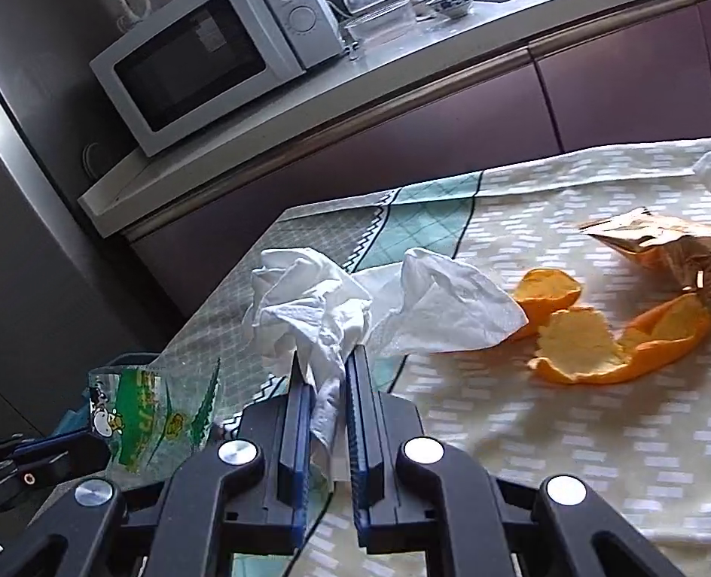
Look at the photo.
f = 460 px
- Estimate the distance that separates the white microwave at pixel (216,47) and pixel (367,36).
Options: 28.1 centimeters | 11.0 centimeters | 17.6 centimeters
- 28.1 centimeters
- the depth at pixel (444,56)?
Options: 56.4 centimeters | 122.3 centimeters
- 56.4 centimeters
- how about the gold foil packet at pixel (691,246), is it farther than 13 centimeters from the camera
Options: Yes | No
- Yes
